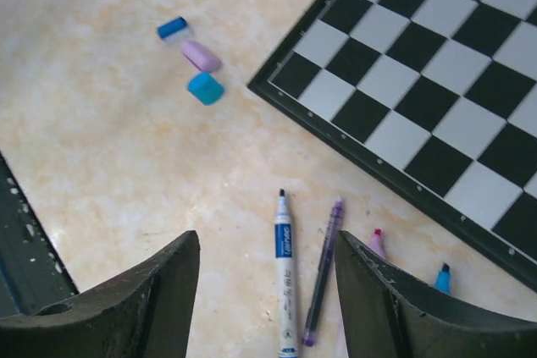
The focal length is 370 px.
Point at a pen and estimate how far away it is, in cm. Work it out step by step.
Position in the image: (338, 210)
Edges: (307, 346), (340, 198)
Size in the image = sqrt((340 - 307)^2 + (346 - 198)^2) = 152 px
Physical size ≈ 11.8 cm
Distance = focal length * physical size / size in the image = 370 * 11.8 / 152 = 28.7 cm
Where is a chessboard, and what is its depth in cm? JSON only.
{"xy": [460, 83], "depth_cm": 27.3}
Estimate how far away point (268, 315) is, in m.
0.30
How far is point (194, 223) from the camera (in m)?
0.35
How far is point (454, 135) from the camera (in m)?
0.27
